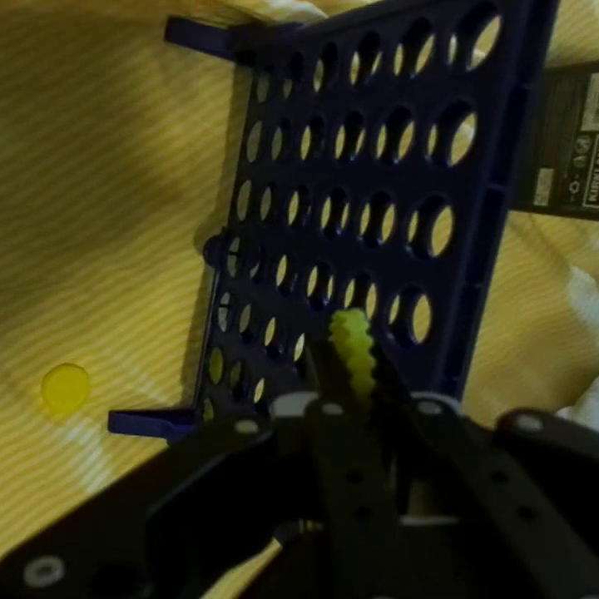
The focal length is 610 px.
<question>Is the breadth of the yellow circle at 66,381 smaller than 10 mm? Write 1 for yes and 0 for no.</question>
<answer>0</answer>
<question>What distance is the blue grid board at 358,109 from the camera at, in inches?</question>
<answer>Relative to the camera, the blue grid board at 358,109 sits at a depth of 10.8 in.</answer>
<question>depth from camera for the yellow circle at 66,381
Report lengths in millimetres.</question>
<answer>The yellow circle at 66,381 is at a depth of 406 mm.</answer>
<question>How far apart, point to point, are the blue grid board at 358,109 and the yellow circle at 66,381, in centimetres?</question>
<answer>distance from the blue grid board at 358,109 to the yellow circle at 66,381 is roughly 25.6 cm</answer>
